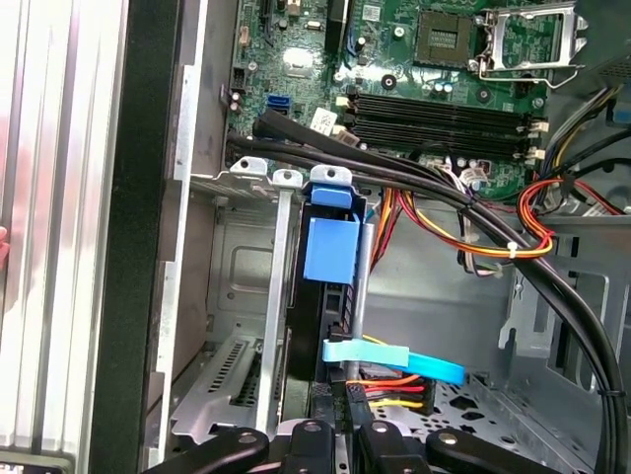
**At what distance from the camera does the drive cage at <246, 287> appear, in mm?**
Approximately 317 millimetres.

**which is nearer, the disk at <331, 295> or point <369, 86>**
The disk at <331, 295> is in front.

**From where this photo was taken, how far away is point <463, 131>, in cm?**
29.8 centimetres.

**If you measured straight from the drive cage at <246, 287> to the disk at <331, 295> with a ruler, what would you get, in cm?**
approx 15.8 centimetres

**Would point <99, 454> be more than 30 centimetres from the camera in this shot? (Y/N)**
N.

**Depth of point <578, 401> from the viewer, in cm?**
I'd estimate 23.8 centimetres.

